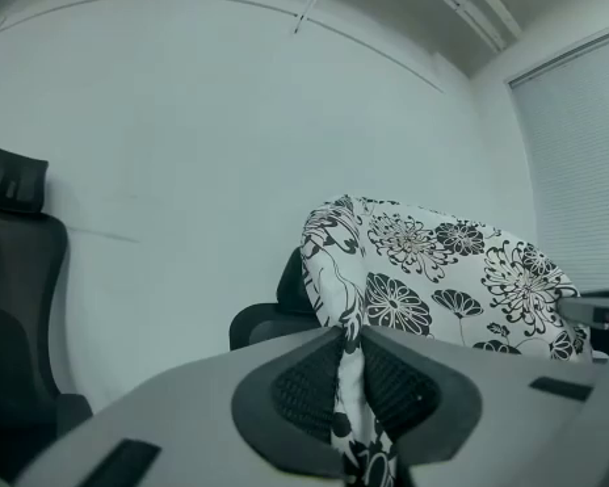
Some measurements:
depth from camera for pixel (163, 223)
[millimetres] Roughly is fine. approx. 171 mm
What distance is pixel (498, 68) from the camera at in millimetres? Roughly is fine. approx. 295 mm
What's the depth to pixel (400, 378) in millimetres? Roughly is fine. approx. 65 mm
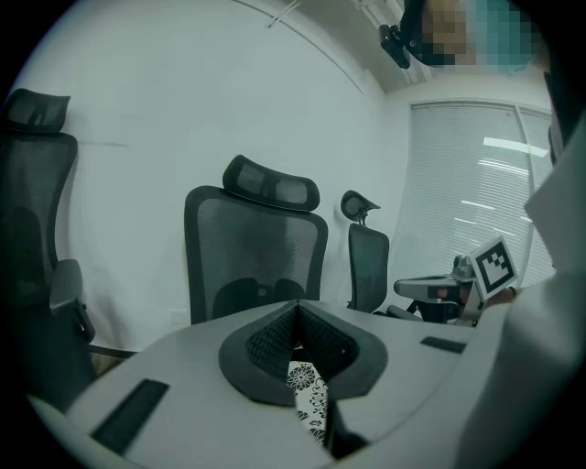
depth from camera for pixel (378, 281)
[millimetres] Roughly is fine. approx. 761 mm
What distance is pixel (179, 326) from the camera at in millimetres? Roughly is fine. approx. 470 mm
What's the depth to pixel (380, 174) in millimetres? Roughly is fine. approx. 1094 mm
